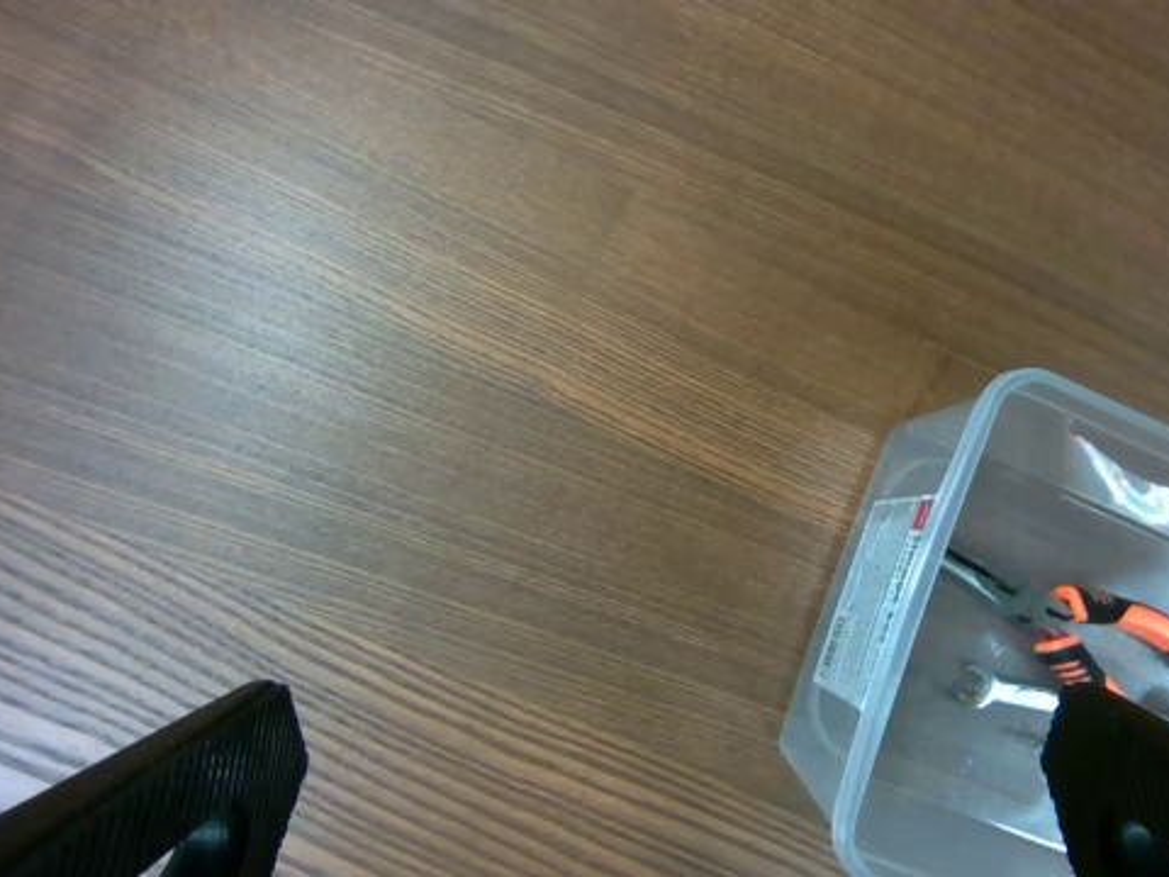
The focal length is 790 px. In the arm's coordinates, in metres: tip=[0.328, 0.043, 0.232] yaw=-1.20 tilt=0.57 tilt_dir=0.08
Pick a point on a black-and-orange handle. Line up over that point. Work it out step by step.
Black-and-orange handle: pixel (1094, 607)
Spot straight below the gripper: (573, 567)
Gap right in the picture ≈ 0.239 m
Gap up in the picture ≈ -0.019 m
Picture right, in the arm's axes = (cos(yaw), sin(yaw)) = (cos(-1.20), sin(-1.20)) = (0.362, -0.932)
Picture up, in the arm's axes = (-sin(yaw), cos(yaw)) = (0.932, 0.362)
Move = gap right × picture right + gap up × picture up = 0.239 × (0.362, -0.932) + (-0.019) × (0.932, 0.362) = (0.069, -0.230) m
Goal = tip + move = (0.328, 0.043) + (0.069, -0.230) = (0.397, -0.187) m
Length of the move = √(0.069² + (-0.230)²) = 0.240 m
Lined up before the move (within 0.02 m)? 0.240 ≥ 0.02, so no
